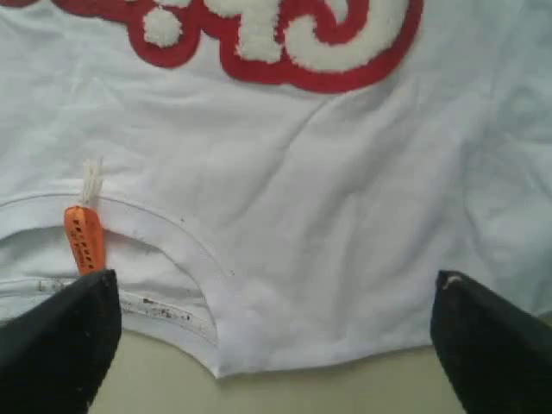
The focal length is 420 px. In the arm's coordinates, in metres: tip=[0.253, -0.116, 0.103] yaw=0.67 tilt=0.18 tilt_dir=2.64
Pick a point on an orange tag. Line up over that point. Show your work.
Orange tag: at (83, 226)
Spot straight below the gripper: (292, 206)
Gap right in the picture: about -0.110 m
Gap up in the picture: about -0.010 m
Picture right, in the arm's axes = (cos(yaw), sin(yaw)) = (cos(0.67), sin(0.67)) = (0.784, 0.621)
Picture up, in the arm's axes = (-sin(yaw), cos(yaw)) = (-0.621, 0.784)
Move = gap right * picture right + gap up * picture up = -0.110 * (0.784, 0.621) + (-0.010) * (-0.621, 0.784) = (-0.080, -0.076) m
Goal = tip + move = (0.253, -0.116) + (-0.080, -0.076) = (0.173, -0.192) m
Length of the move = sqrt((-0.080)^2 + (-0.076)^2) = 0.110 m
Lined up before moving (within 0.02 m)? 0.110 >= 0.02, so no
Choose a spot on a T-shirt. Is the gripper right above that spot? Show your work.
T-shirt: at (307, 155)
Spot straight below the gripper: (292, 206)
Gap right in the picture: about 0.008 m
Gap up in the picture: about 0.027 m
Picture right, in the arm's axes = (cos(yaw), sin(yaw)) = (cos(0.67), sin(0.67)) = (0.784, 0.621)
Picture up, in the arm's axes = (-sin(yaw), cos(yaw)) = (-0.621, 0.784)
Move = gap right * picture right + gap up * picture up = 0.008 * (0.784, 0.621) + 0.027 * (-0.621, 0.784) = (-0.010, 0.026) m
Goal = tip + move = (0.253, -0.116) + (-0.010, 0.026) = (0.243, -0.090) m
Length of the move = sqrt((-0.010)^2 + 0.026^2) = 0.028 m
Lined up (within 0.02 m)? 0.028 >= 0.02, so no
